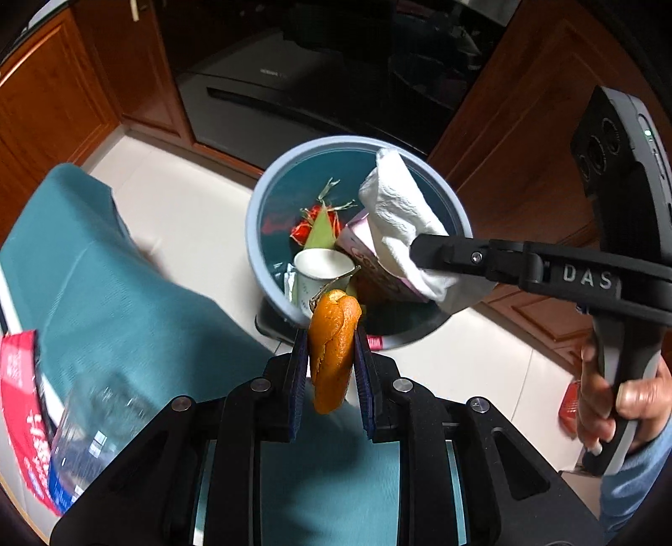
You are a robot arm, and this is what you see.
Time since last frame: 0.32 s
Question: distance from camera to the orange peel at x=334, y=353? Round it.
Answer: 0.11m.

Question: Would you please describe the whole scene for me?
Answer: A black two-jawed gripper holds an orange, elongated item above a round bin with some rubbish in it. The bin stands on a pale tiled floor beside reddish-brown wooden cabinets and a dark glossy panel. On the right, a hand holds a black handheld device marked DAS, and a teal surface fills much of the lower left.

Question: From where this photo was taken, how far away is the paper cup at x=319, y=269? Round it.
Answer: 0.29m.

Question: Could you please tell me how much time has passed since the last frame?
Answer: 0.32 s

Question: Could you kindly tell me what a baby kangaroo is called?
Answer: A joey

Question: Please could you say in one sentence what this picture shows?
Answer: Black gripper jaws hold an orange item over an open bin of rubbish, while a hand on the right grips another black device holding a crumpled white tissue.

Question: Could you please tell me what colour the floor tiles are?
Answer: White or off-white

